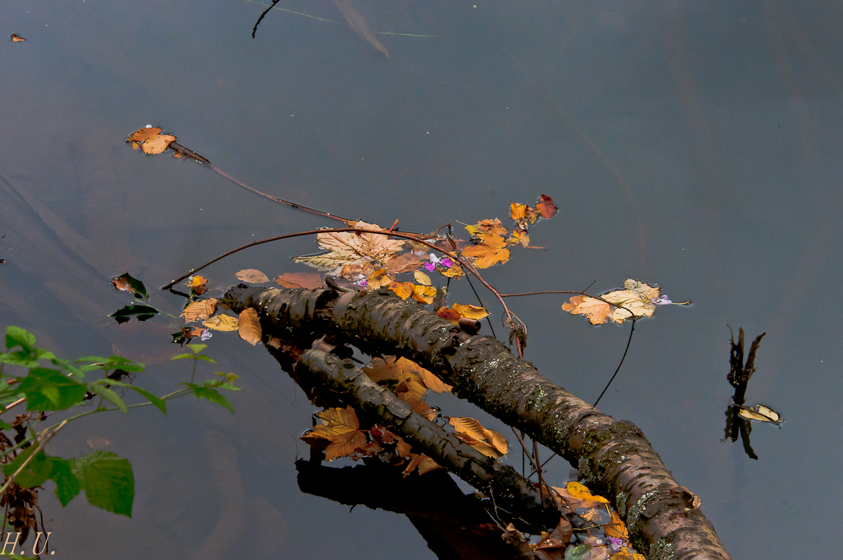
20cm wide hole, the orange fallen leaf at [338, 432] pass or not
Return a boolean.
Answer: True
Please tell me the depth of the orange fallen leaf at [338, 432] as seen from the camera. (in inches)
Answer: 37.3in
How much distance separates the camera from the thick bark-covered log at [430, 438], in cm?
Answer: 89.4cm
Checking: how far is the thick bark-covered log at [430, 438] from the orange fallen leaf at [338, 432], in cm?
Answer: 14.6cm
